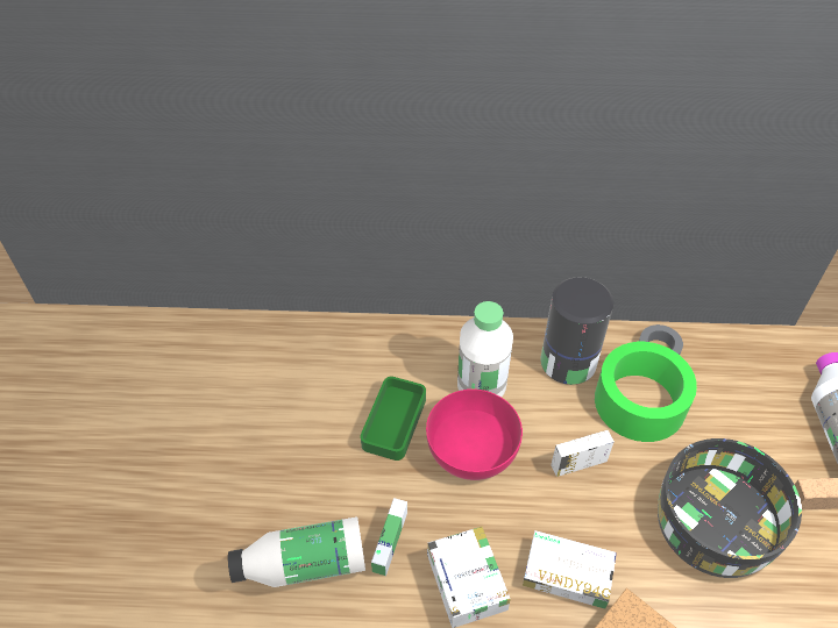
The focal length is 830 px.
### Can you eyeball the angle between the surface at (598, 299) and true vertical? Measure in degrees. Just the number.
90

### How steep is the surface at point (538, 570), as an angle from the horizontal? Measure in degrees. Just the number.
0

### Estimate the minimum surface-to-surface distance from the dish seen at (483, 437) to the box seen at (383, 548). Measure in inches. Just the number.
2.2

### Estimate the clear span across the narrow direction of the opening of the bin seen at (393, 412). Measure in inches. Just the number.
1.8

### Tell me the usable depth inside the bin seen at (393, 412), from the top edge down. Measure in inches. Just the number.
0.7

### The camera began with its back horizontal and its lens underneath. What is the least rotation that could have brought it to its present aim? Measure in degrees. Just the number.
39

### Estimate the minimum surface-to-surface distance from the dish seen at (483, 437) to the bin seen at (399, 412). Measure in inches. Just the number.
0.7

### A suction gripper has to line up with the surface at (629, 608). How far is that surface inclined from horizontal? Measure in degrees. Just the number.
0

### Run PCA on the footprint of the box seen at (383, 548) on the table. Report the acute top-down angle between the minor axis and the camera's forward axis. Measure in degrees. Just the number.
73

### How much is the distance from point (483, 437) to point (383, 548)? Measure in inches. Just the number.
6.8

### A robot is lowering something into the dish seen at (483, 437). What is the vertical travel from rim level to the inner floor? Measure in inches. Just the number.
1.2

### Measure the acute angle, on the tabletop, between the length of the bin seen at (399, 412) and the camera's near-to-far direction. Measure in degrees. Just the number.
18

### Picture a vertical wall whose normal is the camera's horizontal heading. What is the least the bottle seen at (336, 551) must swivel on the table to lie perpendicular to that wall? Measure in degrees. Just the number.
79

